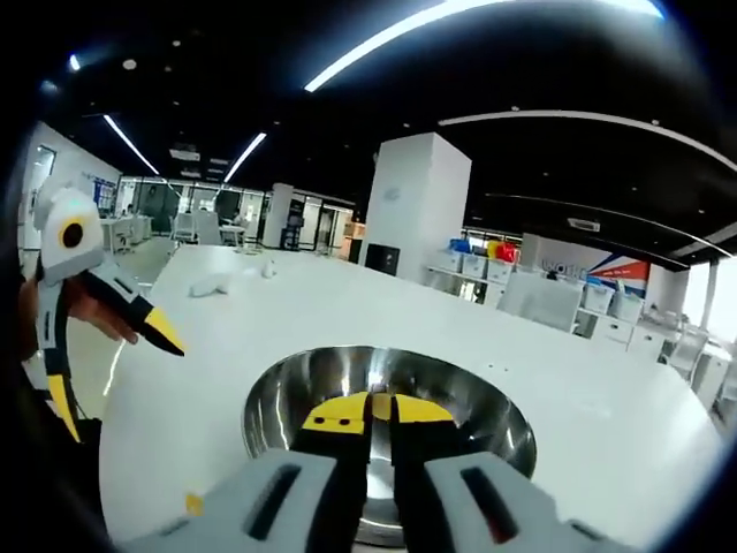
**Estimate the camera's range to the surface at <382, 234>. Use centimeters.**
322.4 cm

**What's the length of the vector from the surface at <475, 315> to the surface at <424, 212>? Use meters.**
2.174 m

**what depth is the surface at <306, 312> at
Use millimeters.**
571 mm

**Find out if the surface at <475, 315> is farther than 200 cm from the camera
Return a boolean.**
False

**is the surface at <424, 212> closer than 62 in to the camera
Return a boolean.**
False

